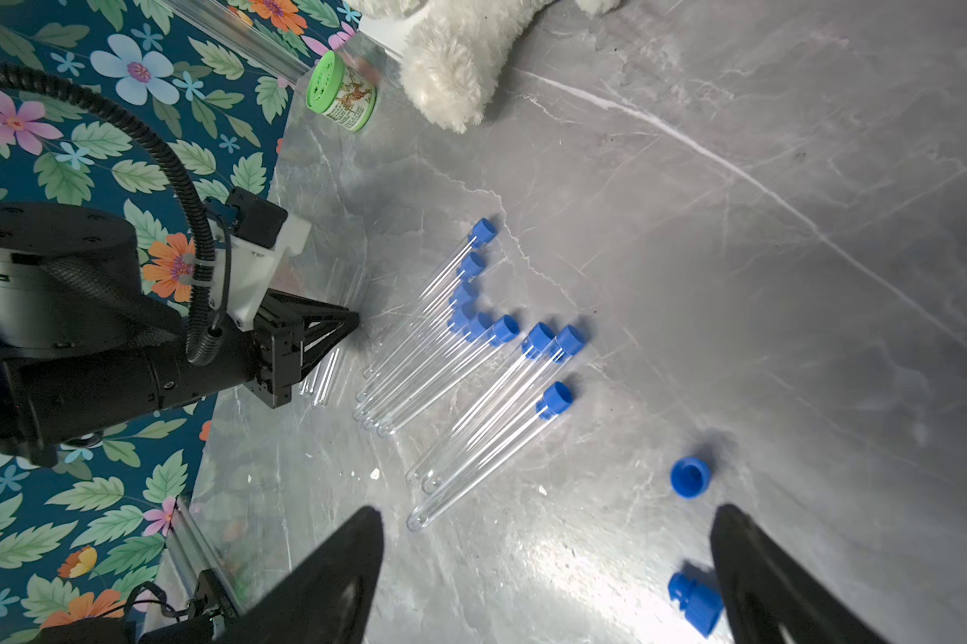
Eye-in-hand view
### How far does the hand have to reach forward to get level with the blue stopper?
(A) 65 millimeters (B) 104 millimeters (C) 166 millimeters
(B)

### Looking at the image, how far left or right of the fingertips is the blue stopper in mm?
right: 9 millimeters

